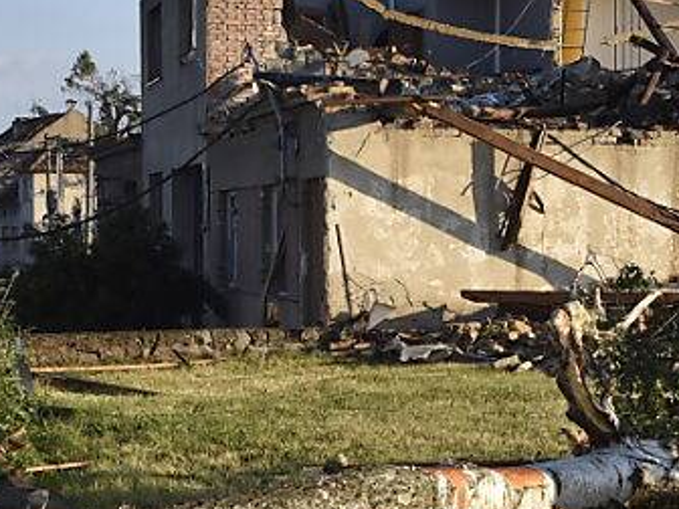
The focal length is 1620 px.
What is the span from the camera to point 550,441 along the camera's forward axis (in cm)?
1131

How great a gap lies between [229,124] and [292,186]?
1.89m

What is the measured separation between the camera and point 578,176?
17564 millimetres

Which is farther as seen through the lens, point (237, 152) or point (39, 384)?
point (237, 152)

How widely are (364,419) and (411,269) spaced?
6722 millimetres

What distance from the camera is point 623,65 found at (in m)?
26.6

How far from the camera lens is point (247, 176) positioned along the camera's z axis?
71.1ft

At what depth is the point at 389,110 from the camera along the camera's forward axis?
18599 millimetres

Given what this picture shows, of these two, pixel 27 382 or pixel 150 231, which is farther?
pixel 150 231

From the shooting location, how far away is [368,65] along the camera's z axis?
21.1m

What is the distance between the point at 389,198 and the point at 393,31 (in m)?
6.29

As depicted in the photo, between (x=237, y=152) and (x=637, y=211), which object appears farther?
(x=237, y=152)

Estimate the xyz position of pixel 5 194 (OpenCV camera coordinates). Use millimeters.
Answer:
(-12812, -2297, 61564)

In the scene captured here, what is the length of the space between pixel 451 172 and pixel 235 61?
195 inches

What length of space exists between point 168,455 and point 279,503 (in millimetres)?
4091

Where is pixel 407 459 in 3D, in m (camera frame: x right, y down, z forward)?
(0.43, 1.31, 10.33)

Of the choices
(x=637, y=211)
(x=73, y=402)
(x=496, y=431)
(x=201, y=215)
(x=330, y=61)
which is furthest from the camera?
(x=201, y=215)

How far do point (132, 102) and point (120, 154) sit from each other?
28.6 metres

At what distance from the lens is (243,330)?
60.5ft

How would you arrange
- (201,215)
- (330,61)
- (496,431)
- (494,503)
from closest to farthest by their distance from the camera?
1. (494,503)
2. (496,431)
3. (330,61)
4. (201,215)

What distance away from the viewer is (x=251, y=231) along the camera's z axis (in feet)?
71.4

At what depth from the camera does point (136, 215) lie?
79.1ft

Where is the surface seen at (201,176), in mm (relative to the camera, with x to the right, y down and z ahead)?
(-2115, -1185, 24696)
